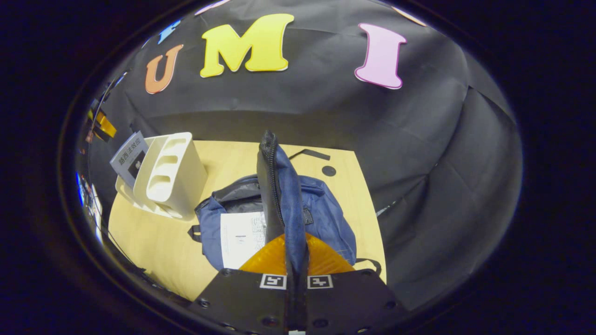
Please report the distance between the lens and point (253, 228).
13.9 in.
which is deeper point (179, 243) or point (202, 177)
Point (202, 177).
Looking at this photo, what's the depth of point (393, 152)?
23.4 in.
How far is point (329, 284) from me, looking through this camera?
2.4 in.
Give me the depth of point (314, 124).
21.9 in.
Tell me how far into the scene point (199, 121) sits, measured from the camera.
21.9 in.
